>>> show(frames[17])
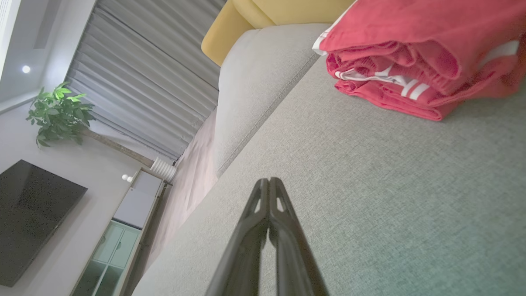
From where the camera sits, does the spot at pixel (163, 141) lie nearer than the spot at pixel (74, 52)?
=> No.
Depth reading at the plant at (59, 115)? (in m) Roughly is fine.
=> 2.7
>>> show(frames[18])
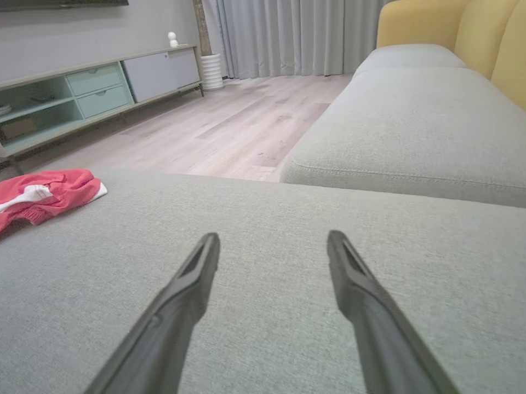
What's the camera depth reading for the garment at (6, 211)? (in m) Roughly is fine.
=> 0.4
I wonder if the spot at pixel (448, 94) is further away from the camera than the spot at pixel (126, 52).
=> No.
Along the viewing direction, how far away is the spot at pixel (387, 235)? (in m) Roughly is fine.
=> 0.3
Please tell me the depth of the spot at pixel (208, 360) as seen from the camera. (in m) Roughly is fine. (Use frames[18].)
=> 0.2
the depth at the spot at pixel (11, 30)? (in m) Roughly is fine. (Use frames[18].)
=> 1.7
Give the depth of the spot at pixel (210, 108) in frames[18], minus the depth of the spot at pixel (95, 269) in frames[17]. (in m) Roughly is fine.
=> 0.7
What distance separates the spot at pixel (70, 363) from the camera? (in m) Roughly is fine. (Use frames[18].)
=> 0.2
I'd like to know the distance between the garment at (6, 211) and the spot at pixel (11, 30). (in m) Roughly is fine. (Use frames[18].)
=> 2.1
